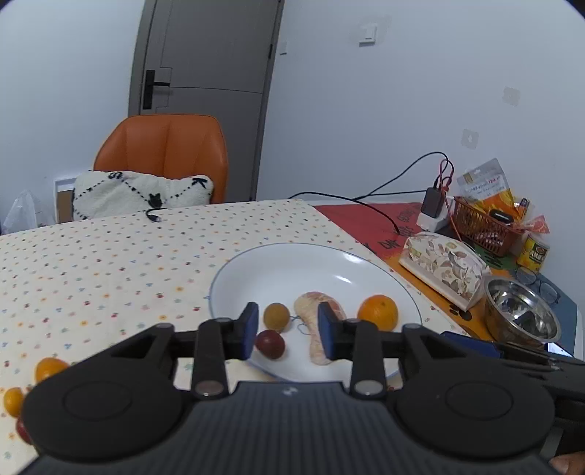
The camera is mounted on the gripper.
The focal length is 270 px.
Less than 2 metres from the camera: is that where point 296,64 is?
yes

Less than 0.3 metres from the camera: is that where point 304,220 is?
no

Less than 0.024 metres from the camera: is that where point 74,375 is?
no

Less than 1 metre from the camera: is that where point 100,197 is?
yes

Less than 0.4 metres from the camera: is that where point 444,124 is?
no

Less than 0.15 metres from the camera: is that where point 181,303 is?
no

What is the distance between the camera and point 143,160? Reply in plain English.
The camera is separated from point 143,160 by 0.785 metres.

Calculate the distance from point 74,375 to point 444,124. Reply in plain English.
The estimated distance from point 444,124 to point 74,375 is 0.948 metres.

